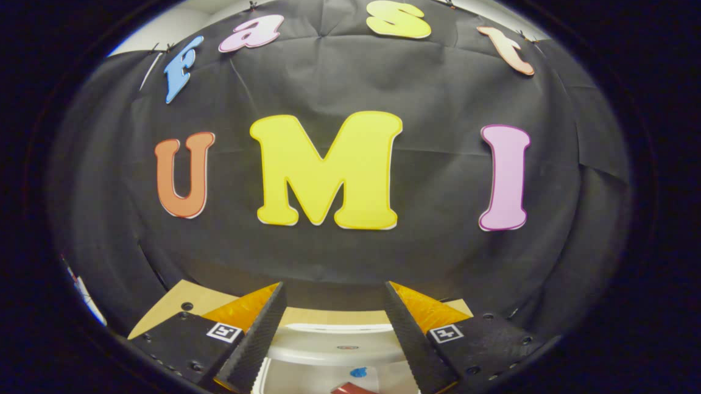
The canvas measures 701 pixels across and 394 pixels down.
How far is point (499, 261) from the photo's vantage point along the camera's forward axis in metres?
0.45

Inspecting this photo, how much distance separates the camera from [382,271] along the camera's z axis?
48.2 cm

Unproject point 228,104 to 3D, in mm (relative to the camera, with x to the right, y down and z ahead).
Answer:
(-330, -296, 401)

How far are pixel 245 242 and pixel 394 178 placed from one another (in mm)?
445

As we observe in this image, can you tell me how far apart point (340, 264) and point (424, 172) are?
338mm

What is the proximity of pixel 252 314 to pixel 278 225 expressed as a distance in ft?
1.35

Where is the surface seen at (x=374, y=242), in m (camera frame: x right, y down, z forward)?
(0.060, 0.128, 0.470)

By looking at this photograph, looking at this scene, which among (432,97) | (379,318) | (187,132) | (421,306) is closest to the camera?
(421,306)

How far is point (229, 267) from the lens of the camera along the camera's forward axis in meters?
0.49

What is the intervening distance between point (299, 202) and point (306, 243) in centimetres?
12.4

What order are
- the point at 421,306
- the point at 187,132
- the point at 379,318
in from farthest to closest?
the point at 379,318 → the point at 187,132 → the point at 421,306

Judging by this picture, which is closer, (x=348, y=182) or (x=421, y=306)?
(x=421, y=306)

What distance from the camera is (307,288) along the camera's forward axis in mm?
510

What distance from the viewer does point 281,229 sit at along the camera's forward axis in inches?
18.68

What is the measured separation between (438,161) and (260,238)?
50.0 centimetres

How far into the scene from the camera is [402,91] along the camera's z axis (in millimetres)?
379

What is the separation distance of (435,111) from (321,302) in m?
0.69

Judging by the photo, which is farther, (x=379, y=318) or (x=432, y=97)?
(x=379, y=318)

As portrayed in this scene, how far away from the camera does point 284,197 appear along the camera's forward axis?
0.45 m

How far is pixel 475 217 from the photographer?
0.41 m

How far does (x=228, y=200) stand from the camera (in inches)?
18.09

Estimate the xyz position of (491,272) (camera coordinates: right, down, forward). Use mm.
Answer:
(468, 273, 466)

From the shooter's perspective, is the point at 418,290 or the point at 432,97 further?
the point at 418,290
